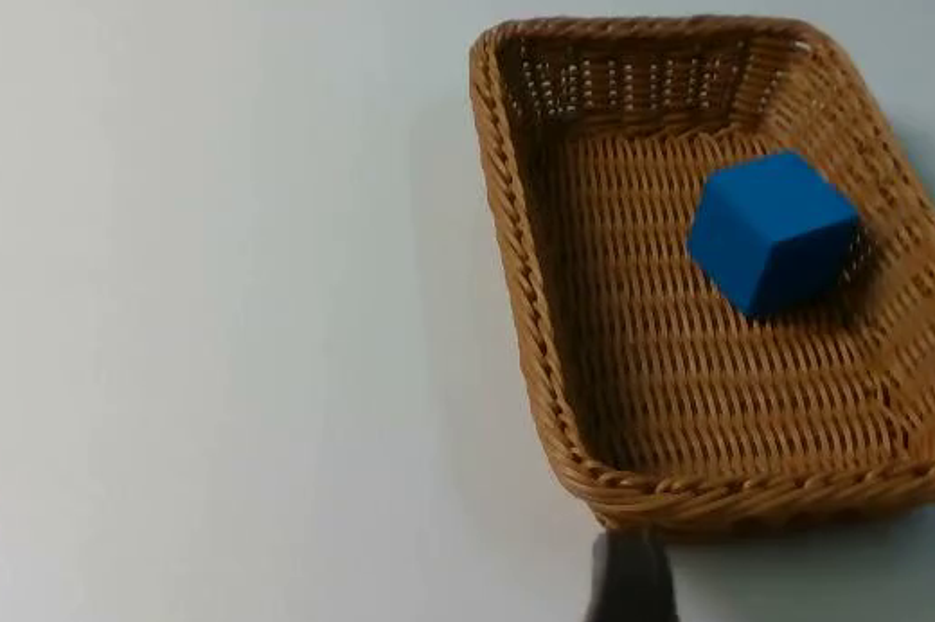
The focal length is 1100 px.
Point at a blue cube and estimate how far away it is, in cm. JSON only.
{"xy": [774, 229], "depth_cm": 49.0}
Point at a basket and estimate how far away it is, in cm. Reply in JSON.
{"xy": [696, 421], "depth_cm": 48.3}
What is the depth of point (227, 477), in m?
0.455
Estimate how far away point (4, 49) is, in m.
0.631
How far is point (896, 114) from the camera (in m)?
0.661
